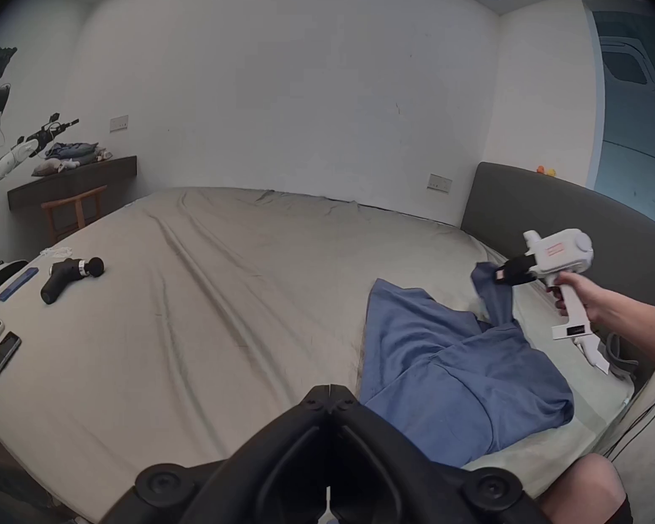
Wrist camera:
**Quick one: depth of the spot at pixel x=504, y=214? A rough figure will do.**
about 1.10 m

**Using depth, how far is the spot at pixel x=445, y=219 from the spot at pixel x=457, y=106? A rough figure will do.**
about 0.80 m

**Let me know whether the spot at pixel x=457, y=106 is farther from the camera than 3 m.**
nope

**dist the spot at pixel x=515, y=424 to the spot at pixel x=488, y=100? A rough figure will do.**
about 1.86 m

**depth from camera for the spot at pixel x=375, y=327
A rough figure will do.**
about 0.39 m

**the depth at the spot at pixel x=221, y=367? A rough figure will do.**
about 0.27 m

**Depth reading at the spot at pixel x=445, y=219? A rough figure will do.**
about 1.54 m

